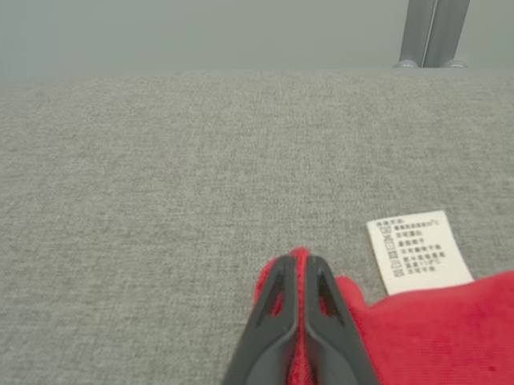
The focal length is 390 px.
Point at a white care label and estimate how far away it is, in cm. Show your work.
Position in the image: (418, 252)
Edge pixels: (375, 258), (457, 246)
Apparent span = √((457 − 375)² + (258 − 246)²) = 83 px
Actual span ≈ 2.6 cm
Distance from the camera = focal length × actual span ÷ apparent span = 390 × 2.6 ÷ 83 = 12.2 cm
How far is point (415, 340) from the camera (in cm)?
10.1
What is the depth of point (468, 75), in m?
0.209
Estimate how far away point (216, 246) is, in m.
0.128
